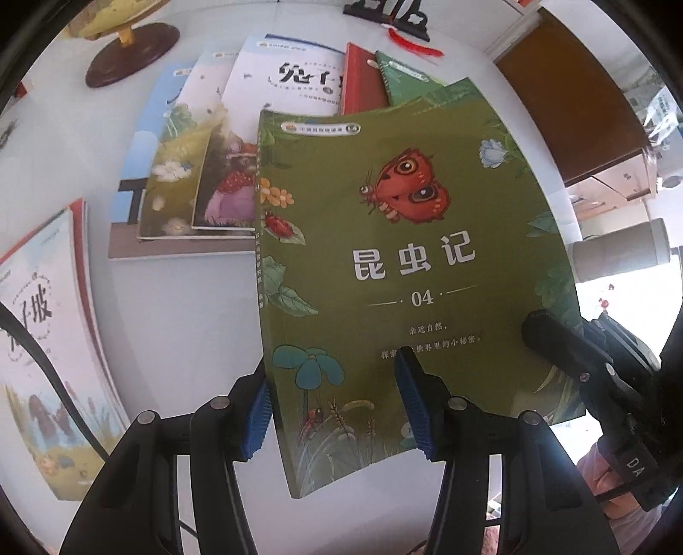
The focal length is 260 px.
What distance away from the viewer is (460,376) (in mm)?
108

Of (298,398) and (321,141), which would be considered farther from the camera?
(321,141)

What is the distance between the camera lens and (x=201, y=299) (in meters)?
0.157

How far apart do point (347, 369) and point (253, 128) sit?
0.565 feet

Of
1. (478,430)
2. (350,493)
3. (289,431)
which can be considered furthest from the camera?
(350,493)

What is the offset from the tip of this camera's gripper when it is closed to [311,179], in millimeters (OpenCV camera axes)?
(-15, -91, 3)

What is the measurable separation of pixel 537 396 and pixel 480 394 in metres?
0.030

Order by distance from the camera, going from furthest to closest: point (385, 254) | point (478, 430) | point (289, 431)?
point (385, 254) > point (289, 431) > point (478, 430)

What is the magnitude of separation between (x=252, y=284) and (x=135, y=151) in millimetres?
153

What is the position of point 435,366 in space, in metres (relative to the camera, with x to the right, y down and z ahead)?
(0.045, 0.039, 0.113)

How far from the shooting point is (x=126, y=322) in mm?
137

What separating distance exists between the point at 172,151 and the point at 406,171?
0.553 ft

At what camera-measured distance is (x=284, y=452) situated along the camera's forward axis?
0.287 feet

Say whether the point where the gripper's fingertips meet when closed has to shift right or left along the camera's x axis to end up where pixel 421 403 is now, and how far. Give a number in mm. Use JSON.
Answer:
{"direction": "right", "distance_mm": 27}

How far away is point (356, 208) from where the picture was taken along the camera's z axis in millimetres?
134

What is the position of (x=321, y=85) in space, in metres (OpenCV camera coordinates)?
(-0.016, -0.178, 0.186)

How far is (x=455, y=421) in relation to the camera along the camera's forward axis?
0.066 m

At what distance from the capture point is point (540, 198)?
10.0 centimetres

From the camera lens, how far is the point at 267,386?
90 mm

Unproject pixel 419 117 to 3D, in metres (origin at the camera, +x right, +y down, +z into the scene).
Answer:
(0.054, -0.111, 0.144)

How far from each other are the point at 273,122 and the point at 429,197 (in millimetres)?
105

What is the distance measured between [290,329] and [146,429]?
0.226 ft

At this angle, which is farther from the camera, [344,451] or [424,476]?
[424,476]

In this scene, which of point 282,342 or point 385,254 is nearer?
point 282,342

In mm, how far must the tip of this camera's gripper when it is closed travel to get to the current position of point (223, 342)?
81

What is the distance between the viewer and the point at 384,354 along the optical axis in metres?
0.115

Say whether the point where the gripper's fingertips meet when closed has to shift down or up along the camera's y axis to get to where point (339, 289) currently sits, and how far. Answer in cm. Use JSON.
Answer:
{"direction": "up", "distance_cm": 3.2}
